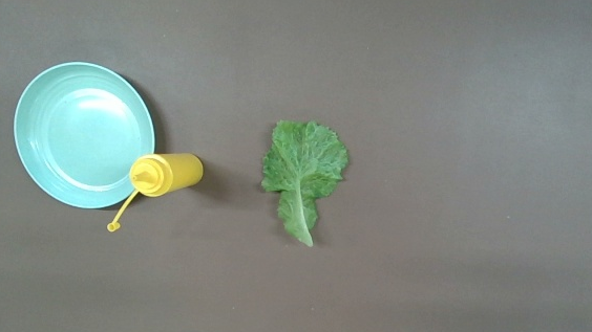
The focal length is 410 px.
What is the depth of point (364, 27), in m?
0.540
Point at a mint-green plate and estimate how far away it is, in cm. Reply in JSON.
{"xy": [83, 123], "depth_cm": 57.3}
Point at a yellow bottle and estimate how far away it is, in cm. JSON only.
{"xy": [157, 175], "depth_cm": 43.7}
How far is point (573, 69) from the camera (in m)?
0.539
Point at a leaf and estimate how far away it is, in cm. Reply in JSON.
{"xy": [307, 157], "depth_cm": 56.4}
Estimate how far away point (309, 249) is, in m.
0.604
